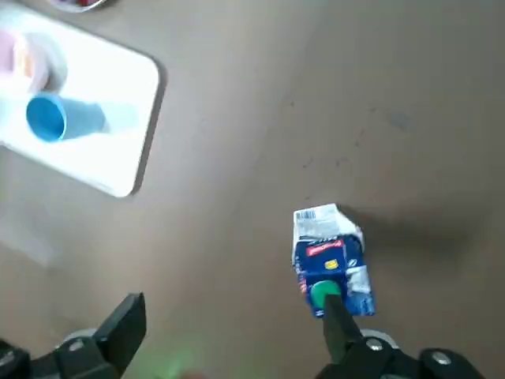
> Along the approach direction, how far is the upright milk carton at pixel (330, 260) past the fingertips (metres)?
0.201 m
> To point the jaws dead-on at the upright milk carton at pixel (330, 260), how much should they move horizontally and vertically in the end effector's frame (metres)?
right: 0.098 m; down: 0.051 m
